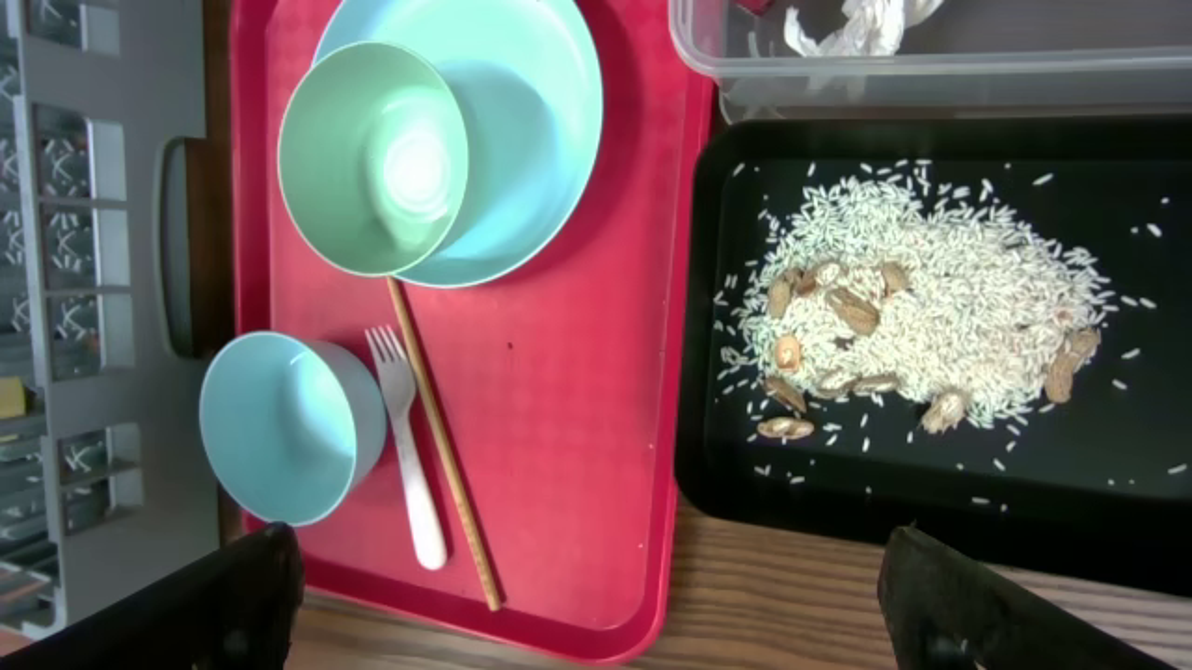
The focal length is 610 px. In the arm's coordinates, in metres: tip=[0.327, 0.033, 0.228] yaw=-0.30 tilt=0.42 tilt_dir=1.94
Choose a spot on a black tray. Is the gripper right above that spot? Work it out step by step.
Black tray: pixel (1077, 527)
Where the gripper would land: (709, 358)
Offset right in the image ≈ 0.171 m
Offset up in the image ≈ -0.074 m
Image right, in the arm's axes = (cos(yaw), sin(yaw)) = (cos(-0.30), sin(-0.30)) = (0.955, -0.296)
Image up, in the arm's axes = (-sin(yaw), cos(yaw)) = (0.296, 0.955)
Move = offset right * image right + offset up * image up = 0.171 * (0.955, -0.296) + (-0.074) * (0.296, 0.955) = (0.141, -0.121) m
New position = tip + move = (0.327, 0.033) + (0.141, -0.121) = (0.468, -0.088) m
Length of the move = sqrt(0.141^2 + (-0.121)^2) = 0.186 m
Lined up (within 0.02 m)? 0.186 >= 0.02, so no
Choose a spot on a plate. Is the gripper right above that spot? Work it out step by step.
Plate: pixel (511, 49)
Where the gripper would land: (709, 358)
Offset right in the image ≈ -0.112 m
Offset up in the image ≈ 0.165 m
Image right, in the arm's axes = (cos(yaw), sin(yaw)) = (cos(-0.30), sin(-0.30)) = (0.955, -0.296)
Image up, in the arm's axes = (-sin(yaw), cos(yaw)) = (0.296, 0.955)
Move = offset right * image right + offset up * image up = -0.112 * (0.955, -0.296) + 0.165 * (0.296, 0.955) = (-0.058, 0.191) m
New position = tip + move = (0.327, 0.033) + (-0.058, 0.191) = (0.269, 0.224) m
Length of the move = sqrt((-0.058)^2 + 0.191^2) = 0.200 m
Lined up (within 0.02 m)? 0.200 >= 0.02, so no
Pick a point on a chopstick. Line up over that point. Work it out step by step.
Chopstick: pixel (490, 596)
Where the gripper would land: (709, 358)
Offset right in the image ≈ -0.131 m
Offset up in the image ≈ -0.158 m
Image right, in the arm's axes = (cos(yaw), sin(yaw)) = (cos(-0.30), sin(-0.30)) = (0.955, -0.296)
Image up, in the arm's axes = (-sin(yaw), cos(yaw)) = (0.296, 0.955)
Move = offset right * image right + offset up * image up = -0.131 * (0.955, -0.296) + (-0.158) * (0.296, 0.955) = (-0.172, -0.112) m
New position = tip + move = (0.327, 0.033) + (-0.172, -0.112) = (0.155, -0.079) m
Length of the move = sqrt((-0.172)^2 + (-0.112)^2) = 0.205 m
Lined up before the move (within 0.02 m)? 0.205 >= 0.02, so no
